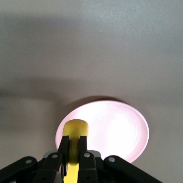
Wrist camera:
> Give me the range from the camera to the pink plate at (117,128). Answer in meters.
About 0.317 meters.
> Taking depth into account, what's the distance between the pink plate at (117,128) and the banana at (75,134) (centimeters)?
Roughly 17.3 centimeters.
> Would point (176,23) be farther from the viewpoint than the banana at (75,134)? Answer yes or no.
yes
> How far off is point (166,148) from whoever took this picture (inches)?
Roughly 14.3 inches.
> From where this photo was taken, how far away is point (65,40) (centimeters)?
Roughly 24.7 centimeters from the viewpoint.
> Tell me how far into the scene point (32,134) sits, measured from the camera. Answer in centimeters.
32.1 centimeters from the camera.
